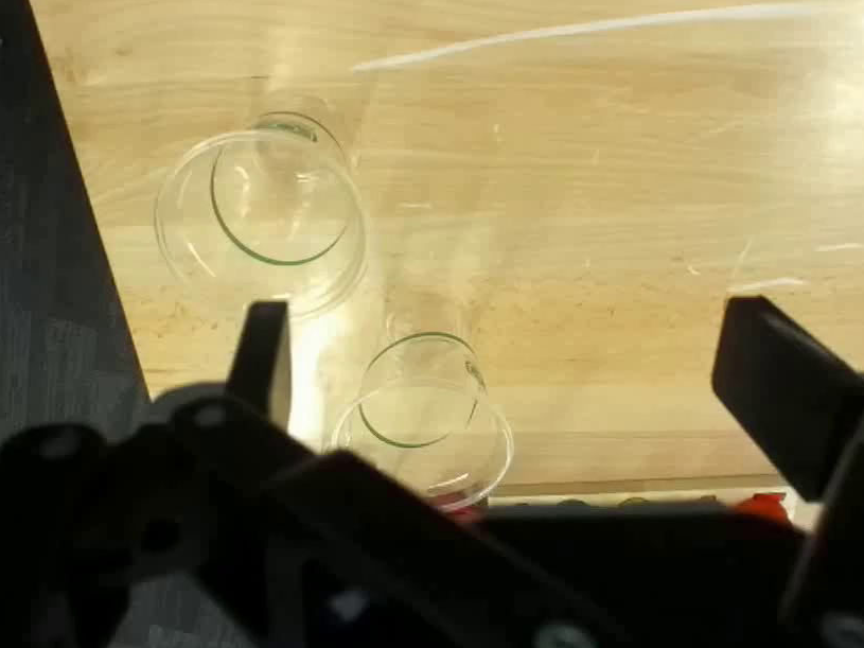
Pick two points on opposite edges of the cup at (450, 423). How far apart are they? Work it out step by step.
Actual size ≈ 11.6 cm
Opposite edges: (365, 373), (511, 460)
Size in the image = √((511 - 365)² + (460 - 373)²) = 170 px
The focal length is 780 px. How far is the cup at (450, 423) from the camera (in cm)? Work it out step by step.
Depth = focal length · actual size / size in the image = 780 · 11.6 / 170 = 53.2 cm
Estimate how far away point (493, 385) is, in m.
0.49
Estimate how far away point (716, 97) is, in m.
0.38
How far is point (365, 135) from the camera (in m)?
0.41
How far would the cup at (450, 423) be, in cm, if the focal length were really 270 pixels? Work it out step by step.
Depth = focal length · actual size / size in the image = 270 · 11.6 / 170 = 18.4 cm
